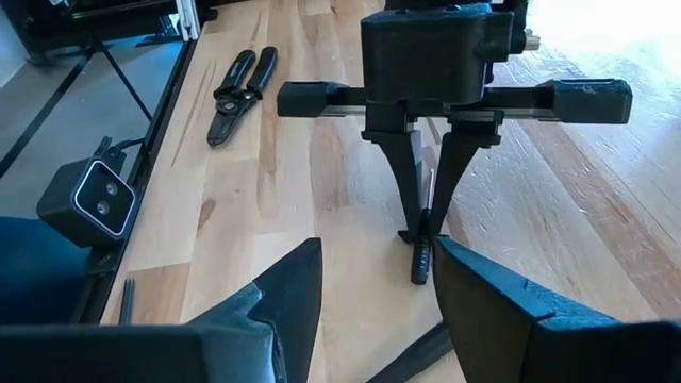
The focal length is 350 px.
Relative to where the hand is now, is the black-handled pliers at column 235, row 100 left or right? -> In the photo, the black-handled pliers at column 235, row 100 is found to the left of the gripper.
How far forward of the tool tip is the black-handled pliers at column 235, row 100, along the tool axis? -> The gripper's remaining advance to be level with the black-handled pliers at column 235, row 100 is 10.2 in.
